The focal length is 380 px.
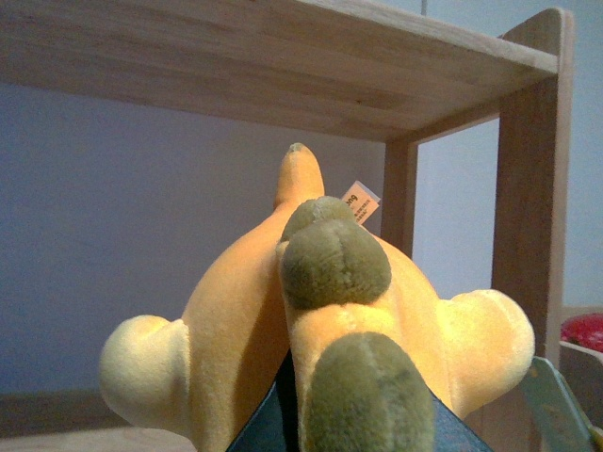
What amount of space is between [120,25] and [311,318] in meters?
0.305

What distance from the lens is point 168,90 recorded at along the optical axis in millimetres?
420

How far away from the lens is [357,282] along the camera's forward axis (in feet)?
0.237

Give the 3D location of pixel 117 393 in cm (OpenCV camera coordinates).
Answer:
(-6.5, 5.8, 13.2)

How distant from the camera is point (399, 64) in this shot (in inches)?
12.51

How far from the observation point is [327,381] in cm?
6.0

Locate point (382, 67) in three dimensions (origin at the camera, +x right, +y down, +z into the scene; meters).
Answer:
(0.070, -0.142, 0.326)

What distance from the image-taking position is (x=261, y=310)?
0.390 feet

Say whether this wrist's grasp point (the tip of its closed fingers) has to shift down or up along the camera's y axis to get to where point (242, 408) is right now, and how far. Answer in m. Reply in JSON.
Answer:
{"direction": "down", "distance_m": 0.032}

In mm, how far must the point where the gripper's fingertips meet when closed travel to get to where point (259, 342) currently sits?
29

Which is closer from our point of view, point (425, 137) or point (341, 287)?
point (341, 287)

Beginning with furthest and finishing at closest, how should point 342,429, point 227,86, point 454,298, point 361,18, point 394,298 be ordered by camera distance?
1. point 227,86
2. point 361,18
3. point 454,298
4. point 394,298
5. point 342,429

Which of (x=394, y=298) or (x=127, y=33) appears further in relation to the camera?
(x=127, y=33)

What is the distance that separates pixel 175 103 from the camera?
461 mm

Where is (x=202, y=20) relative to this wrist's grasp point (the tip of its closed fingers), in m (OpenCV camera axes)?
(-0.080, -0.173, 0.167)

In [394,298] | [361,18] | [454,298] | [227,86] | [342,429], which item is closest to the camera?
[342,429]

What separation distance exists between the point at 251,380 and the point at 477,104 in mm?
397

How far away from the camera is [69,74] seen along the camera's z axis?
1.273 feet

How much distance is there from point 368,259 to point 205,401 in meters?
0.079

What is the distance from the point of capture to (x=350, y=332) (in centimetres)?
6.7

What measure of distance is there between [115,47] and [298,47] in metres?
0.158

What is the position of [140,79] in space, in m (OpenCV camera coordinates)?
(-0.168, -0.157, 0.389)

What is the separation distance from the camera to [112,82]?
404 millimetres

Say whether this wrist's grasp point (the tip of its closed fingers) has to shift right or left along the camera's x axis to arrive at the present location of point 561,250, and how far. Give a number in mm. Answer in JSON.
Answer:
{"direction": "right", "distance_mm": 216}

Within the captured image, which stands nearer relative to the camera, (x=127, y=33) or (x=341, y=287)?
(x=341, y=287)

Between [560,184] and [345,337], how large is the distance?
338 millimetres

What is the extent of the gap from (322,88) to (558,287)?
0.940 ft
